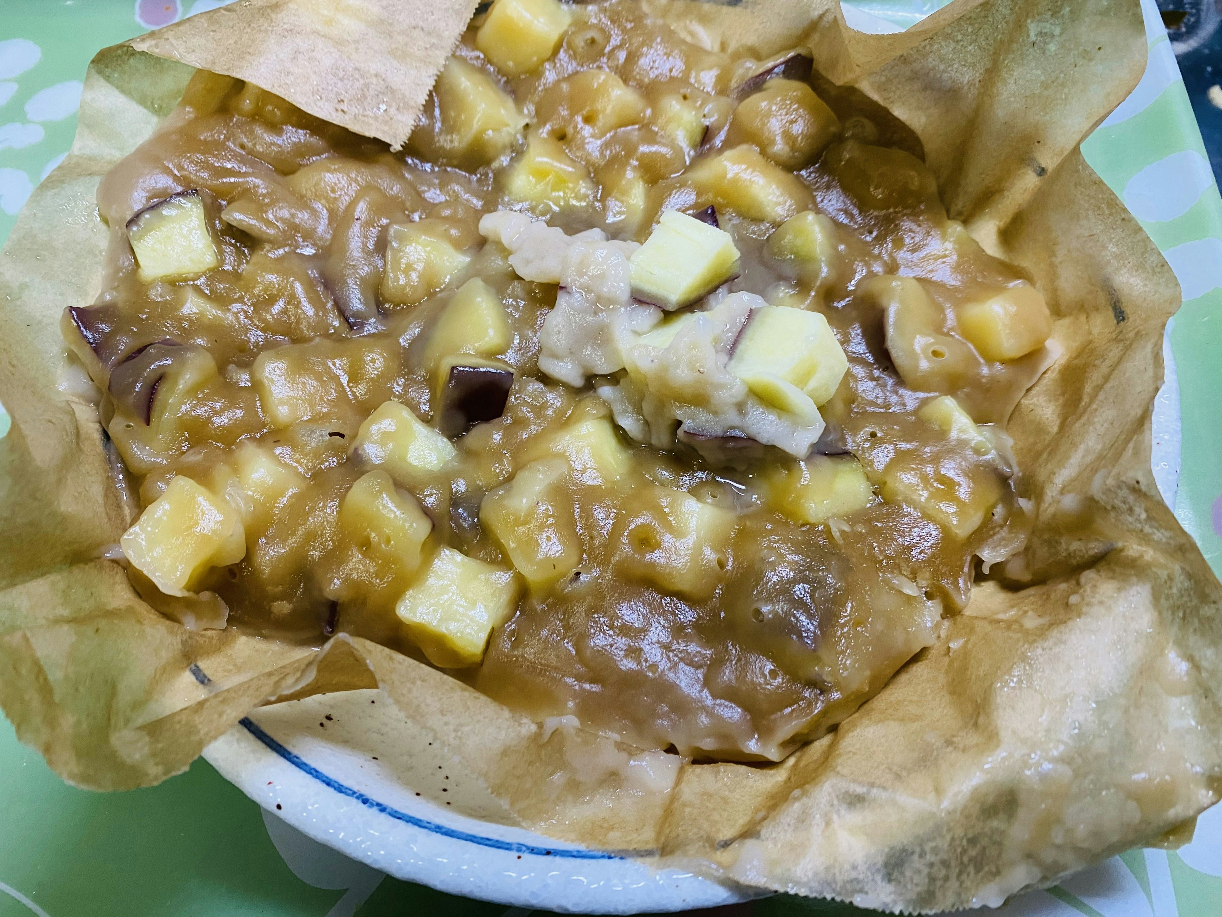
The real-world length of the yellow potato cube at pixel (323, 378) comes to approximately 23 millimetres.
